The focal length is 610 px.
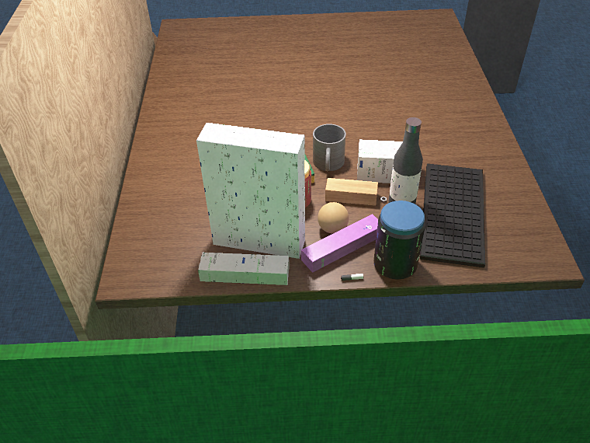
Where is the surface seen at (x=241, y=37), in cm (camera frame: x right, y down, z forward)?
(-16.8, -58.0, 193.6)

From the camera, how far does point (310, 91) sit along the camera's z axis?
171.3cm

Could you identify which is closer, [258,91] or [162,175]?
[162,175]

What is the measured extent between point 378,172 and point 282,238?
0.315m

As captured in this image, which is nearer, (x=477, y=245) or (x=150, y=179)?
(x=477, y=245)

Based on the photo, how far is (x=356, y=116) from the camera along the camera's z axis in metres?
1.625

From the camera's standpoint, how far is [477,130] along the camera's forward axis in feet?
5.157

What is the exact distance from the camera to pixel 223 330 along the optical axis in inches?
88.98

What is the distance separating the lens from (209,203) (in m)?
1.215

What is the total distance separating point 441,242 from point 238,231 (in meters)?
0.421

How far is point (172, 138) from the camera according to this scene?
156.9 centimetres

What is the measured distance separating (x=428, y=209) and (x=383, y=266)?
0.213m

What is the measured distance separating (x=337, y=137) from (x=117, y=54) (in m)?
0.630

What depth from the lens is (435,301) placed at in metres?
2.341

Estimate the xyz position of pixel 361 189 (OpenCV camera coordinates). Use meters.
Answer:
(0.148, -0.072, 1.367)

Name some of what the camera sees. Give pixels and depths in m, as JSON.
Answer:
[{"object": "keyboard", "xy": [453, 216], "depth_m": 1.330}, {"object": "box", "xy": [340, 243], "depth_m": 1.252}, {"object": "mug", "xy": [328, 151], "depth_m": 1.404}]

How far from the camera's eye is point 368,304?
7.663 feet

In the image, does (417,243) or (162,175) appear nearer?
(417,243)
